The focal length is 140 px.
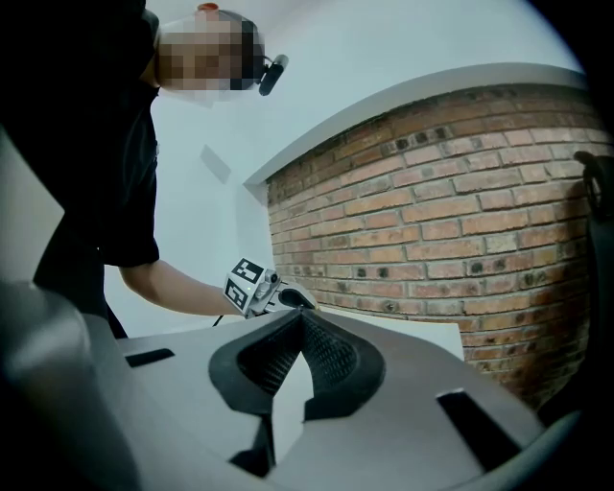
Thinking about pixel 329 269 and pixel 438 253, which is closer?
pixel 438 253

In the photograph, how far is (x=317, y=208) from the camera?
2.019ft

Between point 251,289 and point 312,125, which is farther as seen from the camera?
point 312,125

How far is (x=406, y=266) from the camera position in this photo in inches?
15.74

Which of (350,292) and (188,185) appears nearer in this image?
(350,292)

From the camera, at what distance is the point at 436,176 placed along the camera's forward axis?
0.324 meters

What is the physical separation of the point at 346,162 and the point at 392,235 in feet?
1.055

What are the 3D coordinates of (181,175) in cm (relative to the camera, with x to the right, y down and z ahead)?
(-69.8, -36.9, 61.8)

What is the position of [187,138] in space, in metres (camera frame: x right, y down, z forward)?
(-0.741, -0.643, 0.630)

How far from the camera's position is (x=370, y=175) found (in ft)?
1.497

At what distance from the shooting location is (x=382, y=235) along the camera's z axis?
0.448 meters

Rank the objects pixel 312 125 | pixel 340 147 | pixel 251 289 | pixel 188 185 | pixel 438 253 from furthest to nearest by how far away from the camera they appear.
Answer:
pixel 188 185
pixel 340 147
pixel 312 125
pixel 438 253
pixel 251 289

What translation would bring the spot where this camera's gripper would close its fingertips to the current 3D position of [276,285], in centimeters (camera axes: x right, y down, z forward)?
(-5.3, 3.4, 17.4)

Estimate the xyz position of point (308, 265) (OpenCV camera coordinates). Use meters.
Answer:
(0.007, 0.107, 0.663)

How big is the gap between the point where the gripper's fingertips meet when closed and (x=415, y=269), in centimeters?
44.0

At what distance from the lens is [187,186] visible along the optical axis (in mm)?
637

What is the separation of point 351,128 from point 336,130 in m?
0.083

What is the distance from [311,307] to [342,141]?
602mm

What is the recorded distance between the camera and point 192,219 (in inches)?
25.50

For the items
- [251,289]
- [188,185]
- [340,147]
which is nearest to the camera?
[251,289]

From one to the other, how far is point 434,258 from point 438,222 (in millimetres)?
105

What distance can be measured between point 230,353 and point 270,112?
0.840m

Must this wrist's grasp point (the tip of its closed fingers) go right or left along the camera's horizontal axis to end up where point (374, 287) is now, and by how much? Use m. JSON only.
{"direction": "right", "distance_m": 0.245}

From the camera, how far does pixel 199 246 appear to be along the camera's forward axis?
660mm

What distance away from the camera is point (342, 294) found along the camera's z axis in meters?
0.552

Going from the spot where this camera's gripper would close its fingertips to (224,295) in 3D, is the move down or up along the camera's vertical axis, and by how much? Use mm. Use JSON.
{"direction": "down", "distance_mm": 56}

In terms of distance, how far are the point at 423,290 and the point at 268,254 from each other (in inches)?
30.00
